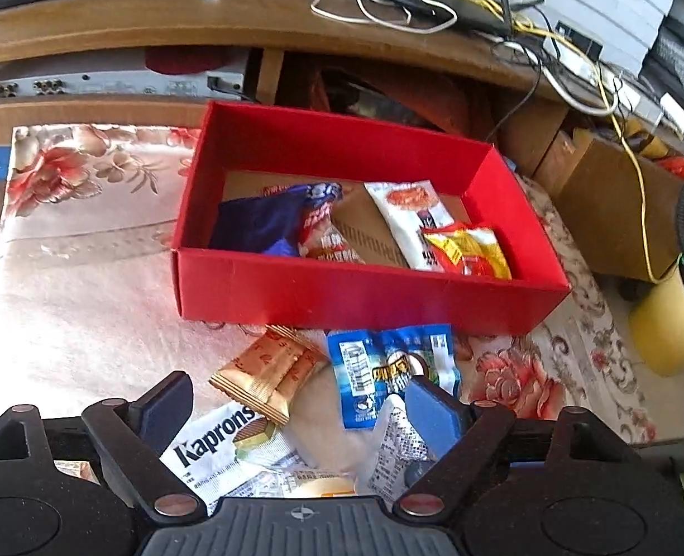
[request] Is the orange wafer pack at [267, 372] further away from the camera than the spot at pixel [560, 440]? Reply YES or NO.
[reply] YES
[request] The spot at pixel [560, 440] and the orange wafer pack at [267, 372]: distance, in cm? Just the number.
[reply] 18.7
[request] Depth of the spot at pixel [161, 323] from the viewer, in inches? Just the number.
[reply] 10.2
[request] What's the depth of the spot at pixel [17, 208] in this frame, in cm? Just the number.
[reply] 28.5
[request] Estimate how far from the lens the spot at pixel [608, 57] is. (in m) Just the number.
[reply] 0.701
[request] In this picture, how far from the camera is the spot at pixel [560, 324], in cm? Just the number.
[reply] 35.7
